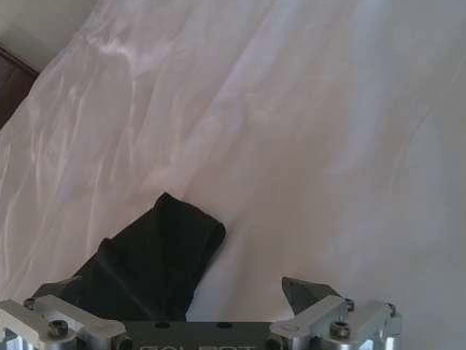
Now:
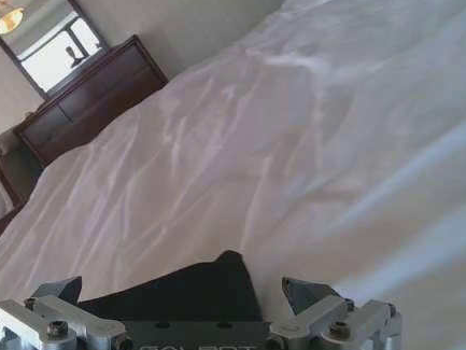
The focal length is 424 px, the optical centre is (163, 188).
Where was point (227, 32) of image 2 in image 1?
[83, 7]
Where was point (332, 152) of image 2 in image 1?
[139, 150]
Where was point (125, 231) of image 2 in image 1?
[6, 270]
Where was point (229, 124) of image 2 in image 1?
[72, 133]
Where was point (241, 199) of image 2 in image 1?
[83, 215]
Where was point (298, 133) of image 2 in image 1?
[119, 132]
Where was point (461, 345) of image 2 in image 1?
[212, 313]
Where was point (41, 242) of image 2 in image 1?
out of view
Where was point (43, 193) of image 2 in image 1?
out of view
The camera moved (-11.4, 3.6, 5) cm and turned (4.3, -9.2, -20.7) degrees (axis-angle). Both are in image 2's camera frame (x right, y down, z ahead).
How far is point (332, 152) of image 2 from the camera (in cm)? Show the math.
In image 1: (139, 150)
Lens distortion: small
Without the rotation = (139, 150) rotated by (-4.3, 9.2, 20.7) degrees = (215, 187)
Parallax in x = 215 - 332 = -117 px
Pixels from centre = 215 - 163 = 52 px
Depth = (focal length · move right - pixels from centre · move ahead) / parallax = (424 · (-11.4) - 52 · 5) / (-117) = (-4833.6 - 260) / (-117) = -5093.6 / (-117) = 43.5 cm
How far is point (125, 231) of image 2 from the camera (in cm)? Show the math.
In image 1: (6, 270)
Lens distortion: small
Without the rotation = (6, 270) rotated by (-4.3, 9.2, 20.7) degrees = (54, 251)
Parallax in x = 54 - 125 = -71 px
Pixels from centre = 54 - 163 = -109 px
Depth = (focal length · move right - pixels from centre · move ahead) / parallax = (424 · (-11.4) - (-109) · 5) / (-71) = (-4833.6 - (-545)) / (-71) = -4288.6 / (-71) = 60.4 cm
